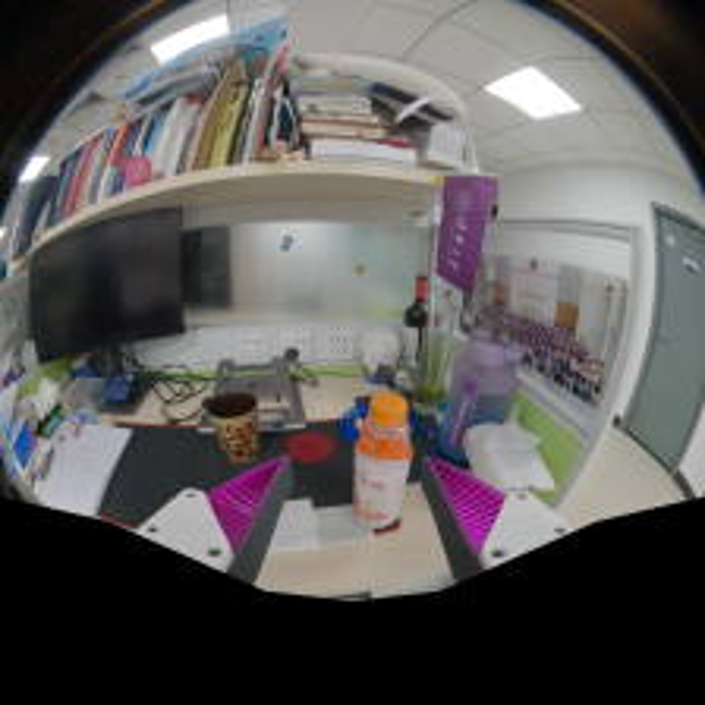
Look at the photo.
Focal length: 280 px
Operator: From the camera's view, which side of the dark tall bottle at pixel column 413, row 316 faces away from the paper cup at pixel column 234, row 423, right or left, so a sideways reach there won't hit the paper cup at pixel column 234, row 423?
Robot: right
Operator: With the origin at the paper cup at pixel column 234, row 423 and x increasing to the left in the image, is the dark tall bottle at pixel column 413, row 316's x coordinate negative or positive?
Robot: negative
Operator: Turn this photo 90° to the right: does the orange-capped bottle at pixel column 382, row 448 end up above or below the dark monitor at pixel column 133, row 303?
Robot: below
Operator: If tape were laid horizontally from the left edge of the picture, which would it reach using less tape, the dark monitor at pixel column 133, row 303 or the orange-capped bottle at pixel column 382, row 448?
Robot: the dark monitor
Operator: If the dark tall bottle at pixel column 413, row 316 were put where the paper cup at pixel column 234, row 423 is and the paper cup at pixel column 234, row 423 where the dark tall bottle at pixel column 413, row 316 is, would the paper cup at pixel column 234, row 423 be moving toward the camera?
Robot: no
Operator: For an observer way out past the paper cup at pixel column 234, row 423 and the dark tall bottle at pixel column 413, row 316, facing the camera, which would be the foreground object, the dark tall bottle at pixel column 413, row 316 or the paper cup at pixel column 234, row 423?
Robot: the dark tall bottle
